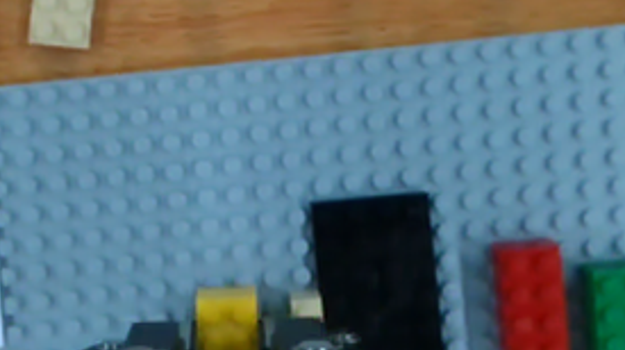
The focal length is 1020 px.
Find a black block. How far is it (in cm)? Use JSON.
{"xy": [378, 287], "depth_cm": 27.8}
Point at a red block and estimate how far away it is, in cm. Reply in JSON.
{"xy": [526, 260], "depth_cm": 27.2}
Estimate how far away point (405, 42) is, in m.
0.281
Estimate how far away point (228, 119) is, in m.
0.280
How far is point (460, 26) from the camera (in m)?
0.280
